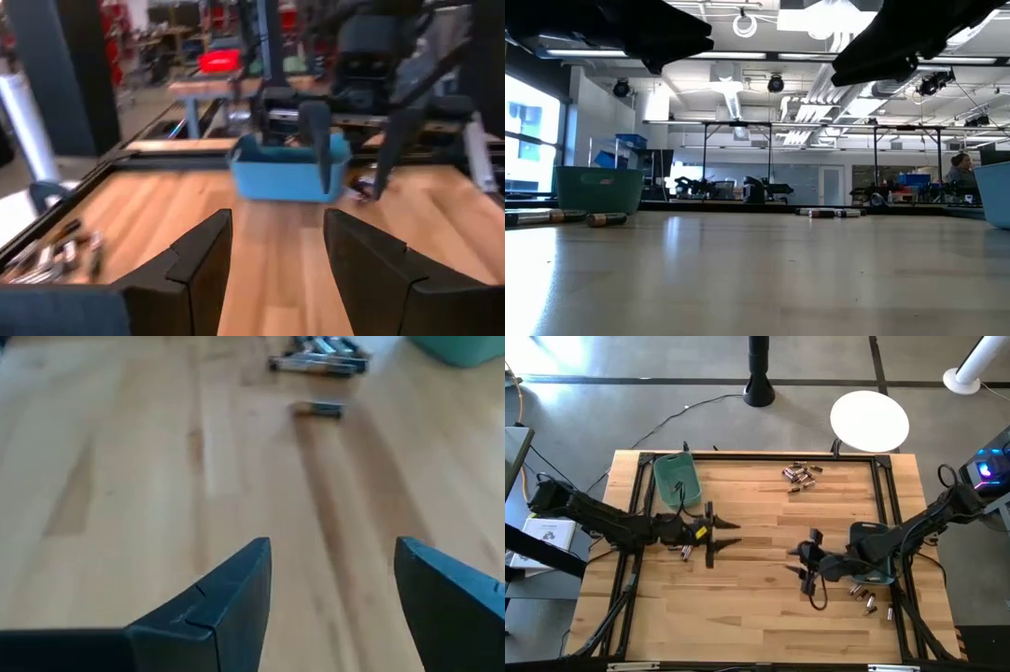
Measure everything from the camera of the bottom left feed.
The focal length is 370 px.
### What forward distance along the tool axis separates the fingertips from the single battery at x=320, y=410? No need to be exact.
~29 cm

